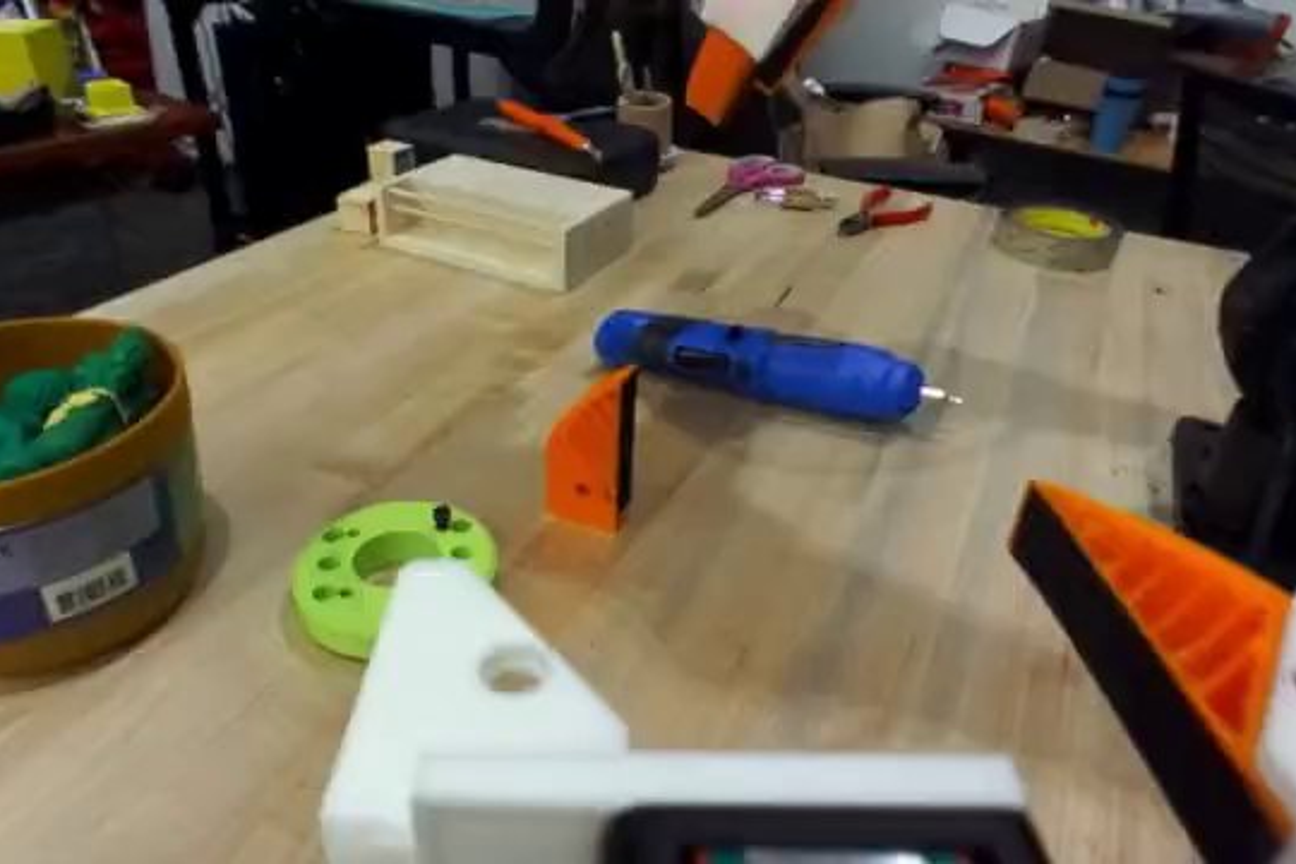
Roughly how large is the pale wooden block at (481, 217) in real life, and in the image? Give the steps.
True span ≈ 21.5 cm
Opposite edges: (377, 195), (628, 249)
Span in pixels = √((628 - 377)² + (249 - 195)²) = 257 px
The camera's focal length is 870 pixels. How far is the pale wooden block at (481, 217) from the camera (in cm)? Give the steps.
Depth = focal length × true span / span in pixels = 870 × 21.5 / 257 = 72.8 cm
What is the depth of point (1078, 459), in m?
0.516
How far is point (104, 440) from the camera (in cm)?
33.0
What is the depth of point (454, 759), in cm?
10.3
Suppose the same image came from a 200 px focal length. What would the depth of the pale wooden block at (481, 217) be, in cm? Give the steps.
Depth = focal length × true span / span in pixels = 200 × 21.5 / 257 = 16.7 cm
